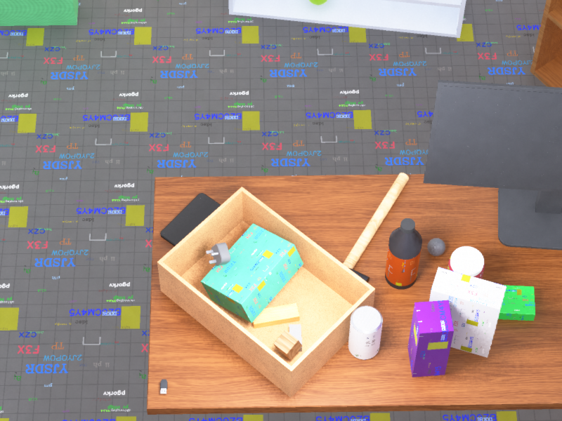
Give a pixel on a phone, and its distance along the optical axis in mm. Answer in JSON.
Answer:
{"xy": [189, 218], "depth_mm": 3332}

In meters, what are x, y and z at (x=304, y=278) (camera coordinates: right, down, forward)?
(0.051, 0.149, 3.254)

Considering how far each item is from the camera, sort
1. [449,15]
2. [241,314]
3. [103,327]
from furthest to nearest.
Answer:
1. [449,15]
2. [103,327]
3. [241,314]

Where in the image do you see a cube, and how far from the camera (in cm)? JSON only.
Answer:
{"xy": [287, 344], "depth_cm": 310.6}

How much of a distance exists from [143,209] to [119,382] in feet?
1.837

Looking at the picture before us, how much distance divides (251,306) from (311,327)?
149 mm

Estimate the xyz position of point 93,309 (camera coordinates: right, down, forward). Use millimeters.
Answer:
(-523, 275, 4159)

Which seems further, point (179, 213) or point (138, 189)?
point (138, 189)

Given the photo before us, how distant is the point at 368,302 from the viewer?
3.126 metres

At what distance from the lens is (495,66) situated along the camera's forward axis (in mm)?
4641

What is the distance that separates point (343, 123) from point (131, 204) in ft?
2.264

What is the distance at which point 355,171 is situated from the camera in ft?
14.500

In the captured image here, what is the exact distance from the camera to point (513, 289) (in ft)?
10.537

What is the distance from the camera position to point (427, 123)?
4.519 meters

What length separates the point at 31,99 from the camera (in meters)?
4.560

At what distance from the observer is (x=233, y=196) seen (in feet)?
10.602

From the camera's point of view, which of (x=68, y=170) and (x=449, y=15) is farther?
(x=449, y=15)

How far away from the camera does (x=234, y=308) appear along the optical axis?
124.08 inches

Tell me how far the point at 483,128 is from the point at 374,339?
490 millimetres
